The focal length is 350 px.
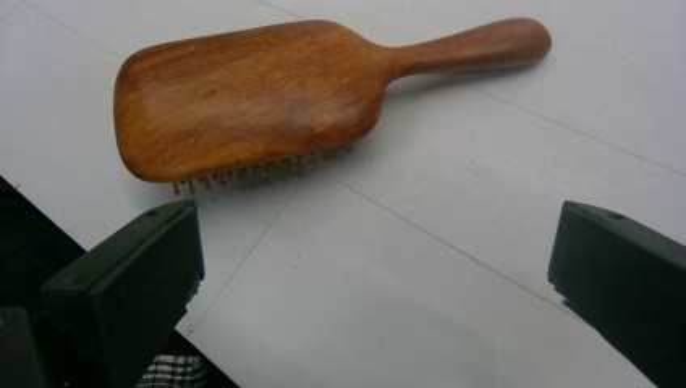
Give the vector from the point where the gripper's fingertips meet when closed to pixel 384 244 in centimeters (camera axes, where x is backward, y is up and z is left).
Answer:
(-6.6, -1.7, -1.3)

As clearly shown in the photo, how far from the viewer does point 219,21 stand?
25.7 centimetres

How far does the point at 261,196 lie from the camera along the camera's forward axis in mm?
196

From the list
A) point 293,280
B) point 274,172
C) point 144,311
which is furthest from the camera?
point 274,172

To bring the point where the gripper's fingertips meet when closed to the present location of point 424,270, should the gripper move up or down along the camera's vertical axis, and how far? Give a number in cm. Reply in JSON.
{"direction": "down", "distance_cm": 2.9}

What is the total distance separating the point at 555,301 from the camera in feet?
0.525

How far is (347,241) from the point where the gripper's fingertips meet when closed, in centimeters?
7.1

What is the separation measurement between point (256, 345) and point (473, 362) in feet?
0.326

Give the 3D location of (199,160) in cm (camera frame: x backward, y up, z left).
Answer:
(-15.7, 1.5, 6.4)

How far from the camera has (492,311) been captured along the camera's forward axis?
161 millimetres

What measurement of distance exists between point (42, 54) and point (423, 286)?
318 mm

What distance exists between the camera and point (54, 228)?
0.210m

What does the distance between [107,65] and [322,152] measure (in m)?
0.179

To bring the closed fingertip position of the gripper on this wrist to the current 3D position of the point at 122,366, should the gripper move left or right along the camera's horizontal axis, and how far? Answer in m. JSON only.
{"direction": "left", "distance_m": 0.047}

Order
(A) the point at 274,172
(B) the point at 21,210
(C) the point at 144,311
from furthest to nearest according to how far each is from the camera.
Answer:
(B) the point at 21,210 → (A) the point at 274,172 → (C) the point at 144,311

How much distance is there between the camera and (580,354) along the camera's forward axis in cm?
15.1

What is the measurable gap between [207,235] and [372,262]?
9.0cm

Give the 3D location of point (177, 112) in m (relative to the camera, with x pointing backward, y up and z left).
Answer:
(-0.160, 0.038, 0.075)

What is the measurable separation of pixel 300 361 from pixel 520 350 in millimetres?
99

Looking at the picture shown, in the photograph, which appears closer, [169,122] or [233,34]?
[169,122]

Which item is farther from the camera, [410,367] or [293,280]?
[293,280]

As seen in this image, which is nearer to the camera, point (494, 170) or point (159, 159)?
point (159, 159)

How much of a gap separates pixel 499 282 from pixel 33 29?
0.378m

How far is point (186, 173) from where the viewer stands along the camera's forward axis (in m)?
0.158

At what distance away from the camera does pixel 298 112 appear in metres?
0.166

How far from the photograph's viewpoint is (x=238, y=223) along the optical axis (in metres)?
0.191

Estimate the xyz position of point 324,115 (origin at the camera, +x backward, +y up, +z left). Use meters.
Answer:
(-0.167, 0.038, 0.008)
